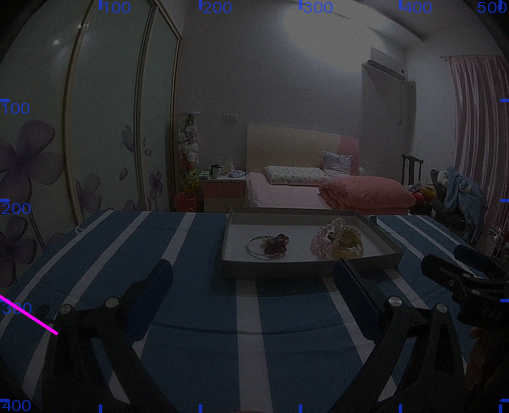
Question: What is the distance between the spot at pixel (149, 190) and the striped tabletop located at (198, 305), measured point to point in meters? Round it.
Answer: 1.6 meters

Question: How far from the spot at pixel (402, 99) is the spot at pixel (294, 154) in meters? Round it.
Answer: 2.2 meters

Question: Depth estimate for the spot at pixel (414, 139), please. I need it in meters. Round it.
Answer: 2.2 meters

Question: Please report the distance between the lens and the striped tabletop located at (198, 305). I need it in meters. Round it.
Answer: 0.2 meters

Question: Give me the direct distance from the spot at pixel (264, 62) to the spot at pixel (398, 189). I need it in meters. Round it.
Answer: 2.0 meters

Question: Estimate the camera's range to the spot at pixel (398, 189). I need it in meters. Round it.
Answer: 1.2 meters

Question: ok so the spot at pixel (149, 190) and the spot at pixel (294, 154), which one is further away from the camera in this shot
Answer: the spot at pixel (294, 154)

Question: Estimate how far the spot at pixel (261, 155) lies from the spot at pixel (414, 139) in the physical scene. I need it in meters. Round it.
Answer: 2.5 meters

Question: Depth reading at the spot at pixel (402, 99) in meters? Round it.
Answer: 2.1 meters

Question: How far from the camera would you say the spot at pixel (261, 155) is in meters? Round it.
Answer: 2.2 meters

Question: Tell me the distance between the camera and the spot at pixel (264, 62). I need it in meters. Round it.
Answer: 1.9 meters

